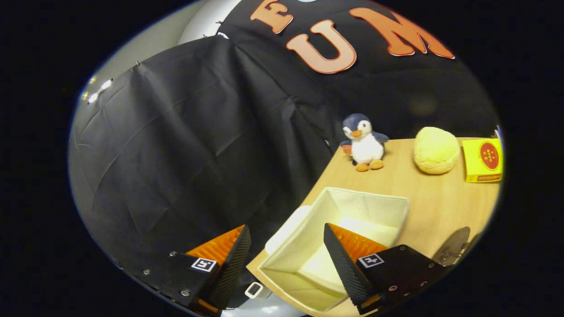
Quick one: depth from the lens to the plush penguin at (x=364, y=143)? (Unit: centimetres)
approximately 45.9 centimetres
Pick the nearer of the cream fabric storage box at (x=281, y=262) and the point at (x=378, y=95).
the cream fabric storage box at (x=281, y=262)
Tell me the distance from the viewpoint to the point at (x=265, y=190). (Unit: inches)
approximately 31.0 inches
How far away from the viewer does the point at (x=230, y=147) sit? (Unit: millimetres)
approximately 709 millimetres
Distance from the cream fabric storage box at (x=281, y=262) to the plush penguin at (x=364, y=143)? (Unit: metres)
approximately 0.475 metres
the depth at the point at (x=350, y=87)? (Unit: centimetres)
approximately 58.1 centimetres
